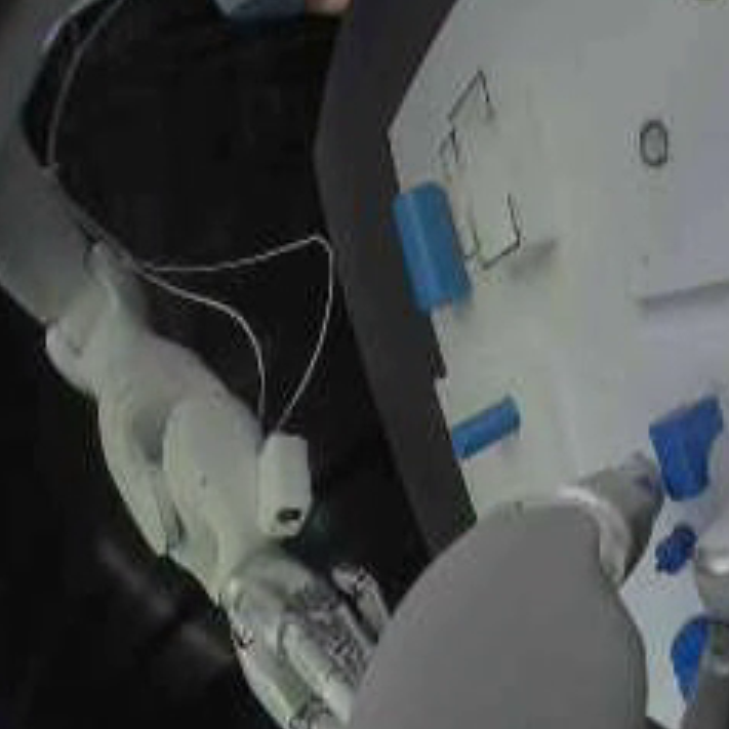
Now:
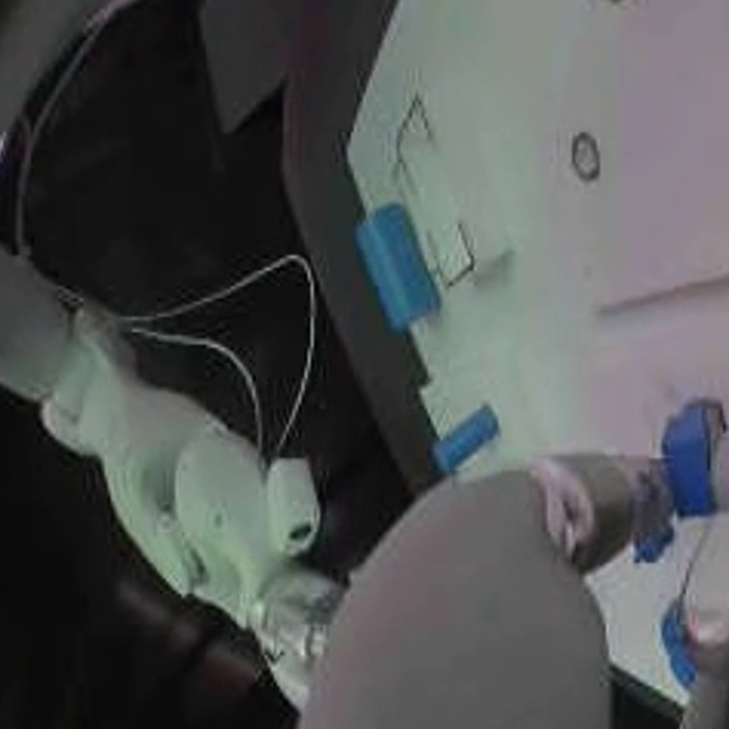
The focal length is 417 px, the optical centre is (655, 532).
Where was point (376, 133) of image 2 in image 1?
[428, 108]
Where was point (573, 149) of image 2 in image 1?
[642, 135]
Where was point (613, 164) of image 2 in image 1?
[682, 153]
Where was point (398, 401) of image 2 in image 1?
[408, 393]
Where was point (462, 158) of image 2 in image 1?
[520, 136]
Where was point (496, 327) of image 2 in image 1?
[529, 317]
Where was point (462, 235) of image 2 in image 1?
[511, 212]
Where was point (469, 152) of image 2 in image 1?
[527, 131]
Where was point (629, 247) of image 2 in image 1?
[689, 236]
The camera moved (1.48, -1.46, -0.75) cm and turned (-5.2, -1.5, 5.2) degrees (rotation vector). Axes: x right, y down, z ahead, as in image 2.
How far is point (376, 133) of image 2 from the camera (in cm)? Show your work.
Same point in image 1: (428, 108)
Lens distortion: too large to triangulate
Depth ≈ 17.7 cm
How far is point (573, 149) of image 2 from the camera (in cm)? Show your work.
Same point in image 1: (642, 135)
Lens distortion: too large to triangulate
Depth ≈ 11.1 cm
